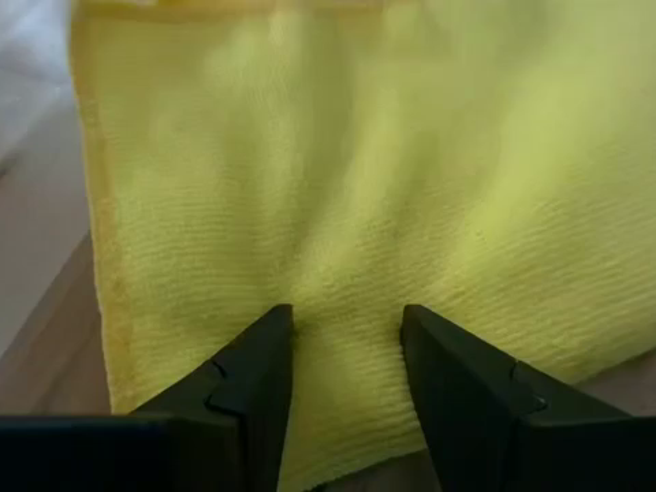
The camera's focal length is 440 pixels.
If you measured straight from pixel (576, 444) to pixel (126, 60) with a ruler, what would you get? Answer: That's roughly 17.2 cm.
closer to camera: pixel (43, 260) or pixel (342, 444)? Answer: Pixel (342, 444), it seems.
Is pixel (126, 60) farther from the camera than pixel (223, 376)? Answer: yes
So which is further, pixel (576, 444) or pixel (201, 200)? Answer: That's pixel (201, 200).
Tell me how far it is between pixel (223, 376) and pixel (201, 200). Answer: roughly 6.9 cm
